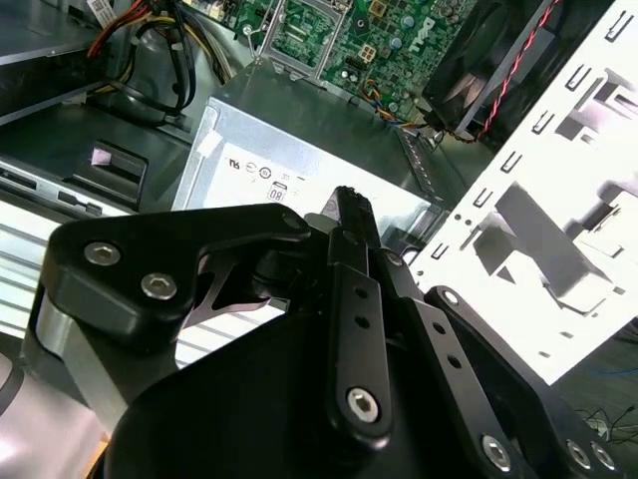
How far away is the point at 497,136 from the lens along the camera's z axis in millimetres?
196

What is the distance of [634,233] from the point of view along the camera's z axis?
390mm

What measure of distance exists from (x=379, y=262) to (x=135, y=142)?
279 millimetres

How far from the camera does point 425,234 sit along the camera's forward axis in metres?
0.229

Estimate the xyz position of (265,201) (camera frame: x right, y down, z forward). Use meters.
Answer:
(-0.030, -0.021, 0.225)

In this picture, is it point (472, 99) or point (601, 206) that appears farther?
point (601, 206)

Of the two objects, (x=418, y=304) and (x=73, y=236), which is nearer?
(x=73, y=236)

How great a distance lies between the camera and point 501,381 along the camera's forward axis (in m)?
0.092

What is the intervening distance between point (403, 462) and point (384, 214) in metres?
0.171

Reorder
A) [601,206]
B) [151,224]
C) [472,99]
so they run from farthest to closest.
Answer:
[601,206]
[472,99]
[151,224]

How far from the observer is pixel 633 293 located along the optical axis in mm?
451

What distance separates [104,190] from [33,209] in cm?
4.0

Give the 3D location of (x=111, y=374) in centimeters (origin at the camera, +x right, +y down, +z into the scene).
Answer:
(-3.5, 2.3, 6.6)

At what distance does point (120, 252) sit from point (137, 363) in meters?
0.022

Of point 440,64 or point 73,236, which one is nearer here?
point 73,236

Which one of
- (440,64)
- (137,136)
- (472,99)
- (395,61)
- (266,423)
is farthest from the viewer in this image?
(137,136)

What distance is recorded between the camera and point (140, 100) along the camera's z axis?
0.339m

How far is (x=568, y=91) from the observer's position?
6.83 inches

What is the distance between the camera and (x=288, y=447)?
0.061 m

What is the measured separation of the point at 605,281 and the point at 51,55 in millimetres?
391

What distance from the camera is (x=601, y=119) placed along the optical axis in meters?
0.341

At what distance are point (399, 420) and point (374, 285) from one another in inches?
1.32

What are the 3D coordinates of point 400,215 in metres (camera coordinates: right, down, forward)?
(0.047, -0.013, 0.226)
